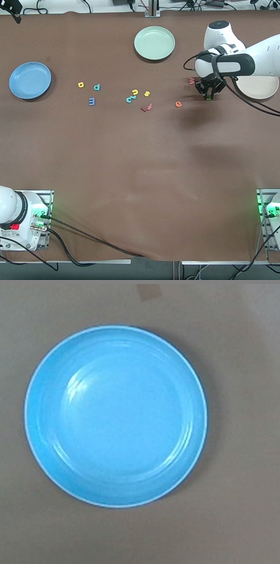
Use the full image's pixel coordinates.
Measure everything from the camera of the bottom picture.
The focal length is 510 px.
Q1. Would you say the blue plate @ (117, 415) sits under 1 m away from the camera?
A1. Yes

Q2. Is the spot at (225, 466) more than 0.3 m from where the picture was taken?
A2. Yes

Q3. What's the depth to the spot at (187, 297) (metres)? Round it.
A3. 0.55 m

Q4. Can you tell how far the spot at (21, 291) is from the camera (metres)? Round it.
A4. 0.58 m

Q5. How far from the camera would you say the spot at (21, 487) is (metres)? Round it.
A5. 0.61 m

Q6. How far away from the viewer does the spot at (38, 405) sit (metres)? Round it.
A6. 0.58 m

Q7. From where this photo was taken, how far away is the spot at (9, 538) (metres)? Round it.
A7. 0.62 m

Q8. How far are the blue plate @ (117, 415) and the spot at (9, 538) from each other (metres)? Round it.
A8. 0.20 m

